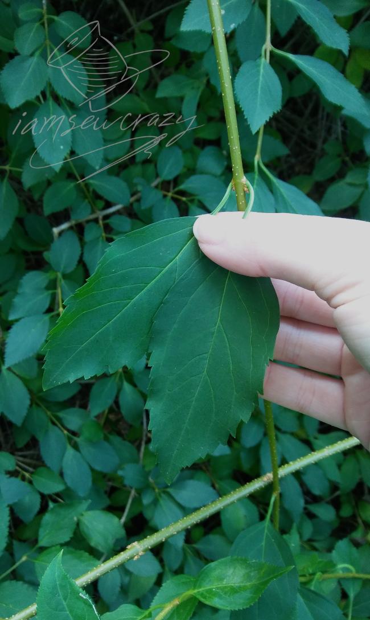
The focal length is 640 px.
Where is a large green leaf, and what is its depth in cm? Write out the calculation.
Location: (208, 361)
Opposite edges: (169, 480), (232, 273)
Size in the image = sqrt((232 - 169)^2 + (480 - 273)^2) = 216 px
Actual size ≈ 6.9 cm
Distance = focal length * actual size / size in the image = 640 * 6.9 / 216 = 20.4 cm
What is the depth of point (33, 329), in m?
0.28
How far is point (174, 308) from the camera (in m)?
0.20
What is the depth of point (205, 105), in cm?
29.9
